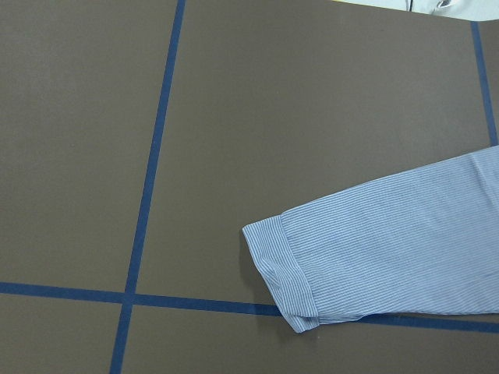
distance from camera to the cuff seen at <281, 272> in millimetres? Answer: around 352 millimeters
How long does the cuff seen at <281, 272> measure from end to end in millimetres? Answer: around 113 millimeters
Edge to edge, how wide is the cuff seen at <281, 272> in millimetres? Answer: around 38 millimeters
